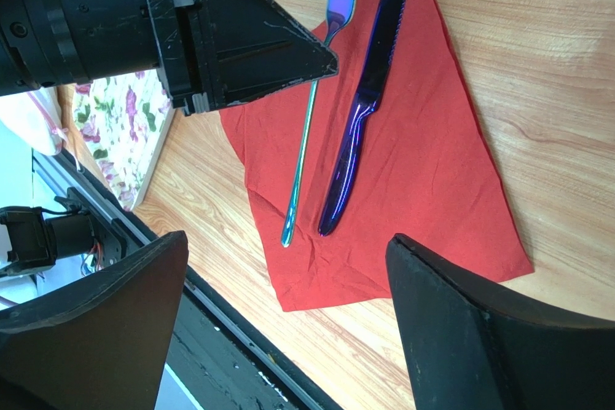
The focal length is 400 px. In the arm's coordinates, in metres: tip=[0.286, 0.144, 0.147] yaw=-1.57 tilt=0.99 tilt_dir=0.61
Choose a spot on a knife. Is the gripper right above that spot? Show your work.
Knife: at (356, 132)
Going straight down, the gripper lands at: (426, 201)
Offset right in the image: about -0.049 m
Offset up in the image: about 0.044 m
Image right, in the arm's axes = (cos(yaw), sin(yaw)) = (cos(-1.57), sin(-1.57)) = (0.001, -1.000)
Image up, in the arm's axes = (-sin(yaw), cos(yaw)) = (1.000, 0.001)
Move = offset right * image right + offset up * image up = -0.049 * (0.001, -1.000) + 0.044 * (1.000, 0.001) = (0.044, 0.049) m
Goal = tip + move = (0.286, 0.144) + (0.044, 0.049) = (0.330, 0.193) m
Length of the move = sqrt(0.044^2 + 0.049^2) = 0.066 m
Lined up (within 0.02 m)? 0.066 >= 0.02, so no
